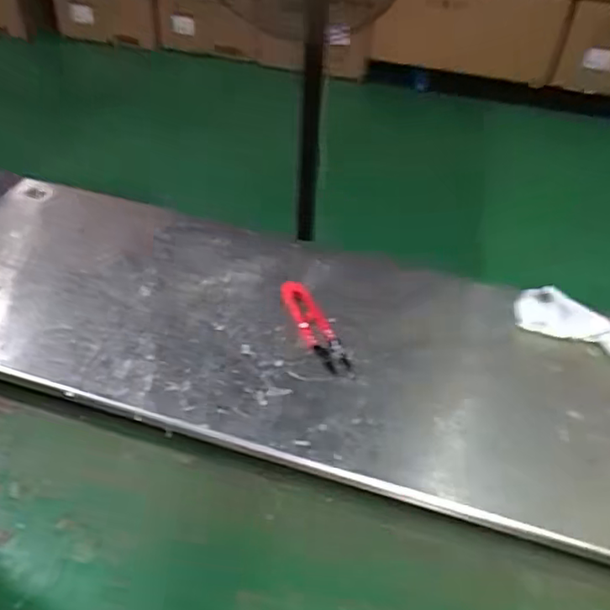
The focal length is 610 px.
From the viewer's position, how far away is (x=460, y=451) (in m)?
0.419

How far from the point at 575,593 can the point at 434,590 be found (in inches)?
3.38

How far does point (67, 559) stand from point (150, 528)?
5.5 cm

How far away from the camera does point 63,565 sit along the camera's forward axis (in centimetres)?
39.3

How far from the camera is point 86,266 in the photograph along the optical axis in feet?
1.801

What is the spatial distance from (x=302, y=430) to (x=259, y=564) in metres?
0.090

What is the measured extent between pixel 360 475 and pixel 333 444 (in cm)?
2.8

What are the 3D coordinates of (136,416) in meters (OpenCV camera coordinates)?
(-0.120, 0.079, 0.434)

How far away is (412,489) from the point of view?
1.316ft

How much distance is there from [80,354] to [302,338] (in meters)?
0.171

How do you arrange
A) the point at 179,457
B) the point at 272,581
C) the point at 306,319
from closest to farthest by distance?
the point at 272,581, the point at 179,457, the point at 306,319

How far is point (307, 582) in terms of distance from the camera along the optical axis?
0.380 m

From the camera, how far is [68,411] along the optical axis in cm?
46.7

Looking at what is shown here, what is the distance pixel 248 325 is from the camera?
19.41 inches

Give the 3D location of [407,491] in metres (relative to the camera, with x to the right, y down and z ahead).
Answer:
(0.067, 0.123, 0.402)

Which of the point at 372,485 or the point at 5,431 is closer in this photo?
the point at 372,485

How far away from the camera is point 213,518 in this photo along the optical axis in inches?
16.11

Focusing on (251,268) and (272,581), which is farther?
(251,268)

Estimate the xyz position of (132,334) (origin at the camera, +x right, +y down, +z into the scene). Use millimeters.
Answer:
(-137, 24, 484)

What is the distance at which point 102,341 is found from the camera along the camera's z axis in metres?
0.477

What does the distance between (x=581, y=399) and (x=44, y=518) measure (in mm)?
393

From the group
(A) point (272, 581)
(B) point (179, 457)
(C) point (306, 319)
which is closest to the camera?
(A) point (272, 581)
